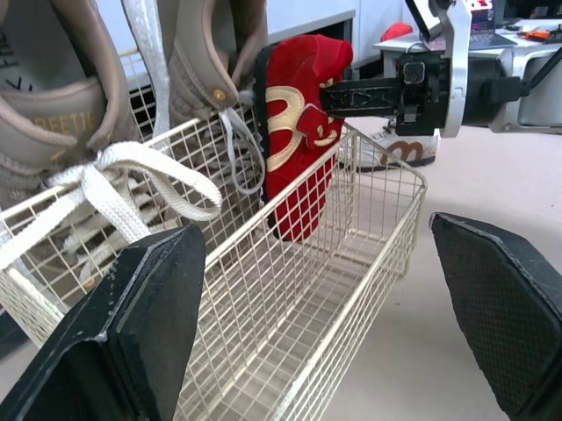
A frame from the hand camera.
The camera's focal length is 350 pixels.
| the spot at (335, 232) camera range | 40.2 cm |
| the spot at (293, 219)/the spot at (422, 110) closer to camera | the spot at (422, 110) |
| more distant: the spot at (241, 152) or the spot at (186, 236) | the spot at (241, 152) |
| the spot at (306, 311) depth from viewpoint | 31.7 cm |
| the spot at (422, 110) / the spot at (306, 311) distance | 19.6 cm |
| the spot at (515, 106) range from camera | 23.1 cm |
